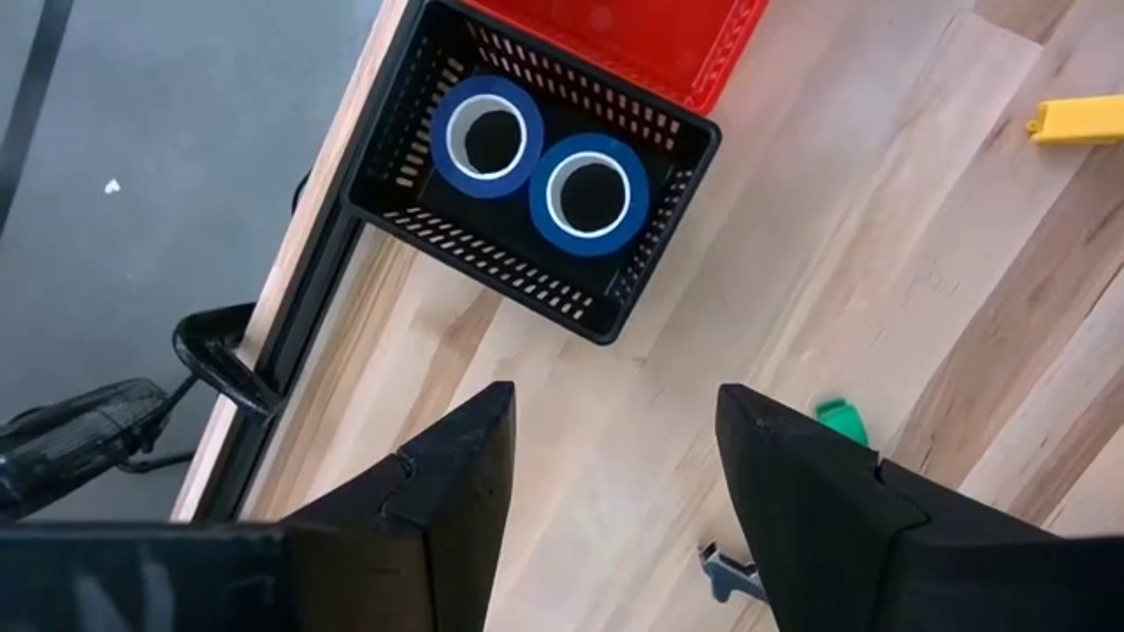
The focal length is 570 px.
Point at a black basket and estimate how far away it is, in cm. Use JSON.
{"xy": [580, 290], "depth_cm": 31.5}
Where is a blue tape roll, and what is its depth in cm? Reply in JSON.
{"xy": [485, 93], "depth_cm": 29.1}
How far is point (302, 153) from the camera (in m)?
1.257
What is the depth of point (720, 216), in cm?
30.7
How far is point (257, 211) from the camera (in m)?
1.292
